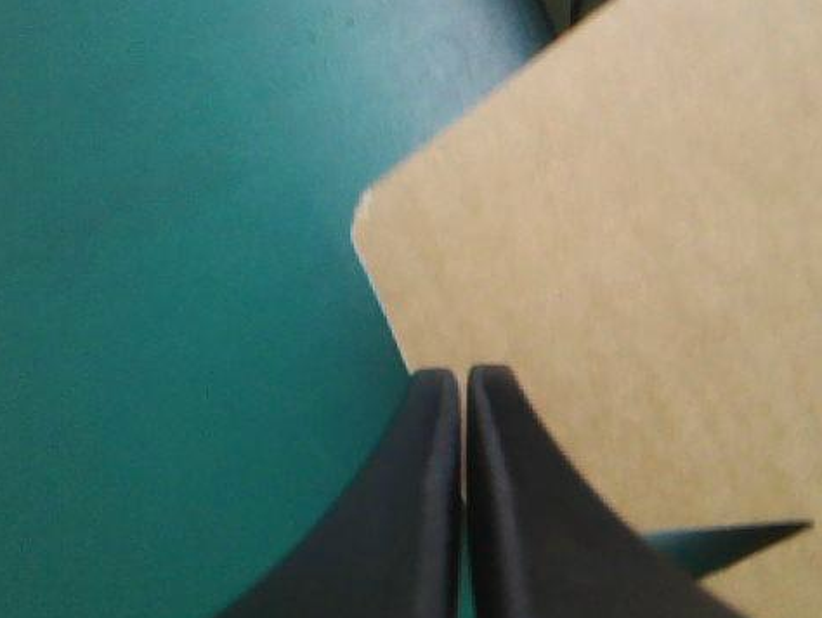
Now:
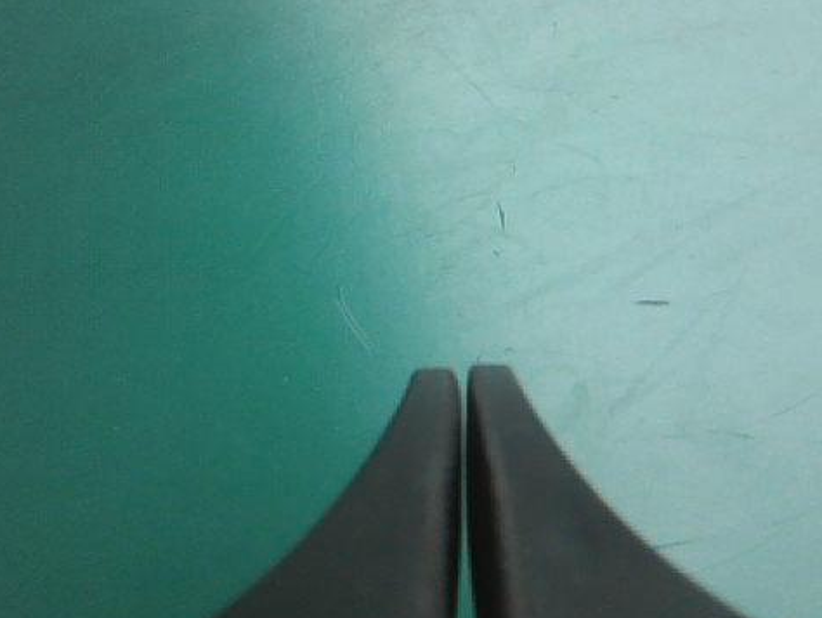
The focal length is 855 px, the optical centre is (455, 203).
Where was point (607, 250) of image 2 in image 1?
hidden
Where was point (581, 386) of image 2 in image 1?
hidden
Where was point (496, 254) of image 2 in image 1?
hidden
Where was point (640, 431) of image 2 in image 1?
hidden
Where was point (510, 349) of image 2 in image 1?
hidden
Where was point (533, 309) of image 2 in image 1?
hidden
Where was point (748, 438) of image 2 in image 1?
hidden
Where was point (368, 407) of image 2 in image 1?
hidden
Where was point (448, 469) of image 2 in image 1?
on the gripper
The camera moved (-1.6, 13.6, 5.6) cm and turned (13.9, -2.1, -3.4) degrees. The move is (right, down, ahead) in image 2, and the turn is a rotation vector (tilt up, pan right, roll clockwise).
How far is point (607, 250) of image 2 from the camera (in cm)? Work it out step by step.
In image 1: hidden, so can't triangulate
Estimated depth ≈ 23.4 cm
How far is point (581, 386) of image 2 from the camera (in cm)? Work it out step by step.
In image 1: hidden, so can't triangulate
Estimated depth ≈ 21.9 cm
